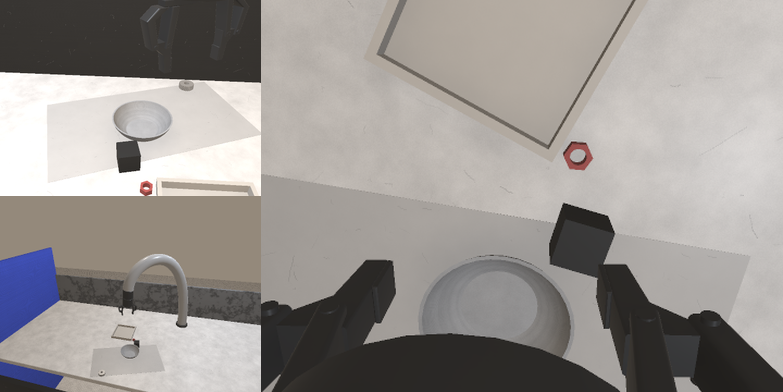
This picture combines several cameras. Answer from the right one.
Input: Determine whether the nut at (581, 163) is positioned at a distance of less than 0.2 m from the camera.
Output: nope
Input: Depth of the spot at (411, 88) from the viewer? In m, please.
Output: 0.342 m
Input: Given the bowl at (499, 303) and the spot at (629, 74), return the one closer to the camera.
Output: the spot at (629, 74)
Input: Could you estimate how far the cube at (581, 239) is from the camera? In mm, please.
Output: 333 mm
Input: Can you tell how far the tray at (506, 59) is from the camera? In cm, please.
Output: 33.0 cm
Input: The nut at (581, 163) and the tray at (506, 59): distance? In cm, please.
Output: 9.4 cm
